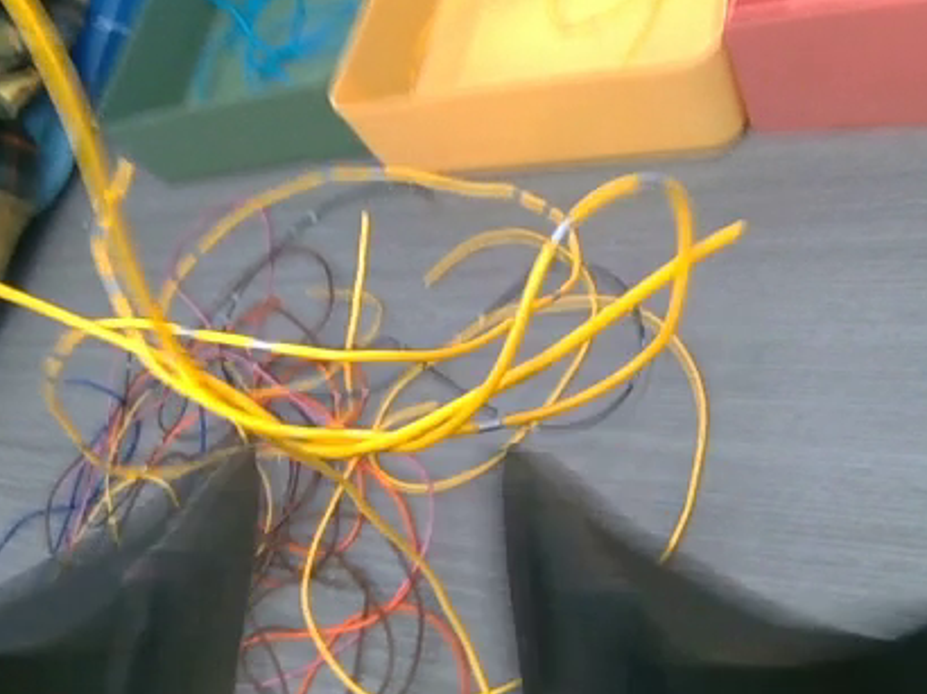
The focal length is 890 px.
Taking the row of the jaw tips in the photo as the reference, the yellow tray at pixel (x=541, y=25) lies above it.
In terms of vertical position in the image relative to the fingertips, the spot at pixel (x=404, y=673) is further down.
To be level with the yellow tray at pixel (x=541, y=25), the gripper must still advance 34.7 cm.
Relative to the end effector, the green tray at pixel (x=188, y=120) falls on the left.
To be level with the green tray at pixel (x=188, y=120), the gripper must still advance 33.2 cm.
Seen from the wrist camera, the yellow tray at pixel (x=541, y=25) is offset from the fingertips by 7.3 cm to the right.
